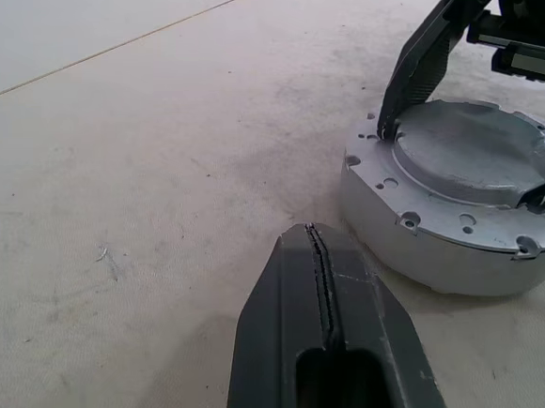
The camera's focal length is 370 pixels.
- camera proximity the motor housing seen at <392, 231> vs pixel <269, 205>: motor housing seen at <392, 231>
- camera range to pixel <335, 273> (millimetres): 68
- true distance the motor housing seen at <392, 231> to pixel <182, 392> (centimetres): 9
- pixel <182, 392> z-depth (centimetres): 12
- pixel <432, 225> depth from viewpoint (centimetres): 13
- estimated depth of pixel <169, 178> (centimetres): 19
